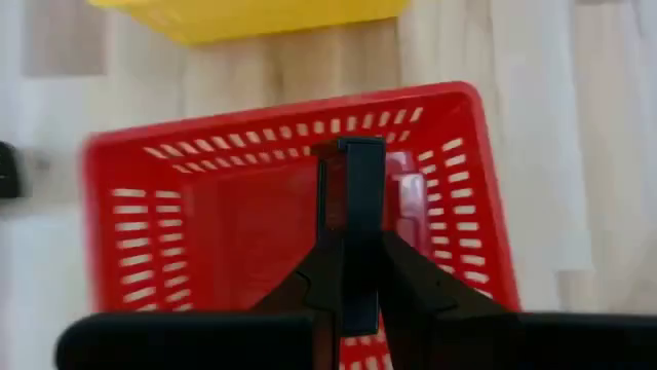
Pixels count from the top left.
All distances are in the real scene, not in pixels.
What's the length of the vector from pixel x=512, y=177 to pixel x=101, y=153? Reply in plain English. roughly 19.4 centimetres
What's the length of the vector from pixel x=34, y=309 to pixel x=493, y=128? Reply in plain English. roughly 26.2 centimetres
What's the length of the vector from pixel x=260, y=158 to pixel x=317, y=281? Reply in plain English. roughly 10.7 centimetres
Where along the depth axis is pixel x=317, y=281, counting from the camera? Reply in plain English. I'd estimate 7.0 centimetres.
So how far away from us is pixel x=34, y=309 in this picture? Reply in plain English. The camera is 17.2 centimetres from pixel x=34, y=309.
